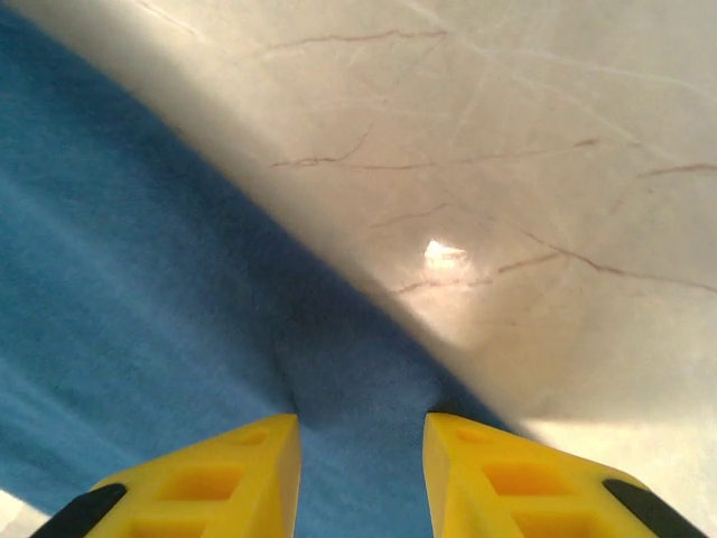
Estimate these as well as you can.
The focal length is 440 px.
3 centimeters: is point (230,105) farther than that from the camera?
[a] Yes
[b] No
[a]
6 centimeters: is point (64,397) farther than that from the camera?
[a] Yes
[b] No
[a]
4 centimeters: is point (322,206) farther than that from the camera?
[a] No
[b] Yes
[b]
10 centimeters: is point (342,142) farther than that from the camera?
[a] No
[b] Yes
[a]
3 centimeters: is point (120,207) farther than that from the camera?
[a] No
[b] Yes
[b]
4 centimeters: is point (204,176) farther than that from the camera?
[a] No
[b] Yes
[b]
